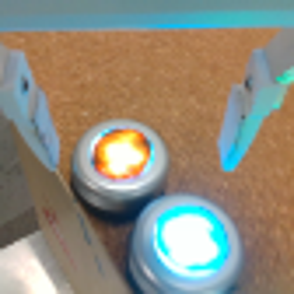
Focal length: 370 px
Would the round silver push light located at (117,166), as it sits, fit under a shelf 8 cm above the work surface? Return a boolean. True
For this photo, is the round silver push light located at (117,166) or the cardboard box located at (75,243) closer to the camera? round silver push light
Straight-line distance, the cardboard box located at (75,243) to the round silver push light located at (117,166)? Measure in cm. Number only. 15.0
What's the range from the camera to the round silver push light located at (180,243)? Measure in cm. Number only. 20.6
